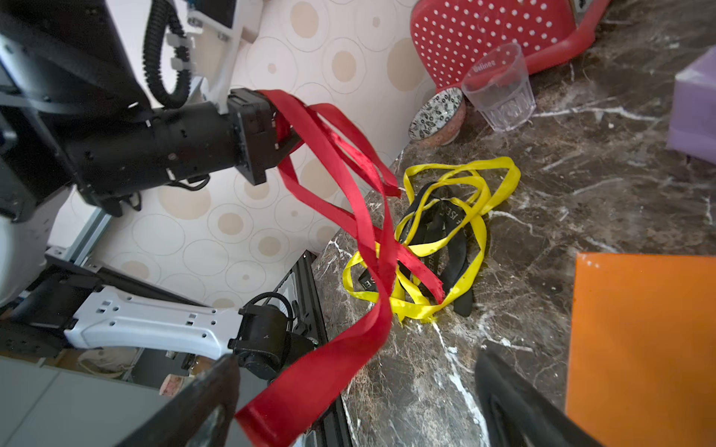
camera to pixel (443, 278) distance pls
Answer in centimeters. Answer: 34.8 centimeters
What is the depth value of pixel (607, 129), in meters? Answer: 0.292 meters
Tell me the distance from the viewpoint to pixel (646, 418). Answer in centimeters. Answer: 11.0 centimeters
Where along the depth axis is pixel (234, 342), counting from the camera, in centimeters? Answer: 36.5 centimeters
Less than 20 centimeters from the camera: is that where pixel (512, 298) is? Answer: no
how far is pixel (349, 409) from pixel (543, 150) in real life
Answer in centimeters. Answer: 42.8 centimeters
